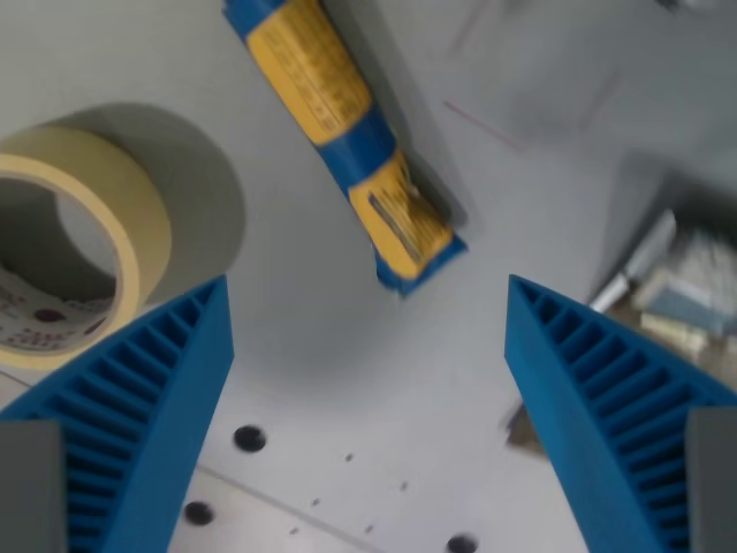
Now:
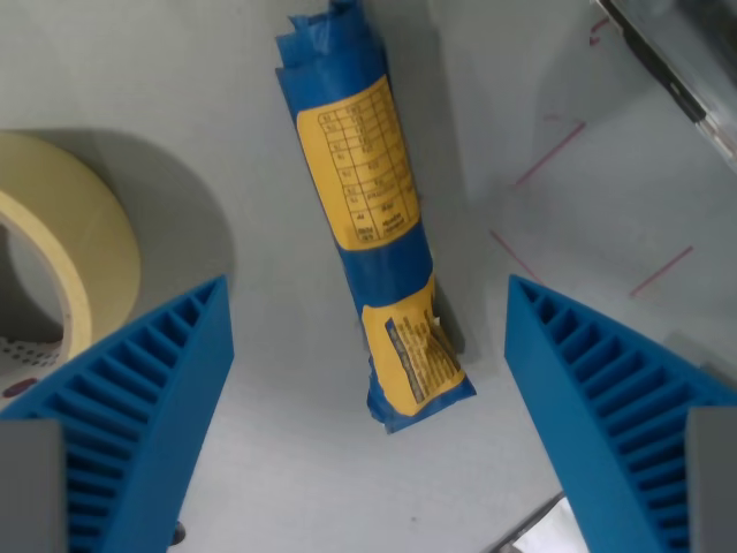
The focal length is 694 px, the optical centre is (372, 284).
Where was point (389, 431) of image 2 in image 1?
[402, 296]
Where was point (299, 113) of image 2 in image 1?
[247, 37]
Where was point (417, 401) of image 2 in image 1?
[415, 263]
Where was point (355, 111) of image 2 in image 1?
[287, 20]
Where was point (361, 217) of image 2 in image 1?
[320, 111]
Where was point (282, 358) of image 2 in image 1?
[303, 262]
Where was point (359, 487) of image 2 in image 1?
[400, 361]
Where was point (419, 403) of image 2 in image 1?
[418, 265]
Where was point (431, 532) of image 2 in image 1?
[473, 387]
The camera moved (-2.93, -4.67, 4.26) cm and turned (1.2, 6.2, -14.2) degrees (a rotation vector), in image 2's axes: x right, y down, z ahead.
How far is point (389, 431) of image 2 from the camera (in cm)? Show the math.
In image 1: (402, 296)
Lens distortion: small
With the camera's turn undone = (402, 296) rotated by (-1.2, -6.2, 14.2) degrees = (322, 308)
Disparity in y = 308 − 431 = -123 px
Pixels from centre = 308 − 284 = 24 px
Depth = (focal length × move down − pixels from centre × move ahead) ÷ disparity = (694 × (-4.67) − 24 × 4.26) ÷ (-123) = (-3240.98 − 102.24) ÷ (-123) = -3343.22 ÷ (-123) = 27.2 cm
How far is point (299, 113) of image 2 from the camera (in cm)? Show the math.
In image 1: (247, 37)
Lens distortion: small
With the camera's turn undone = (247, 37) rotated by (-1.2, -6.2, 14.2) degrees = (234, 16)
Disparity in y = 16 − 113 = -97 px
Pixels from centre = 16 − 284 = -268 px
Depth = (focal length × move down − pixels from centre × move ahead) ÷ disparity = (694 × (-4.67) − (-268) × 4.26) ÷ (-97) = (-3240.98 − (-1141.68)) ÷ (-97) = -2099.3 ÷ (-97) = 21.6 cm
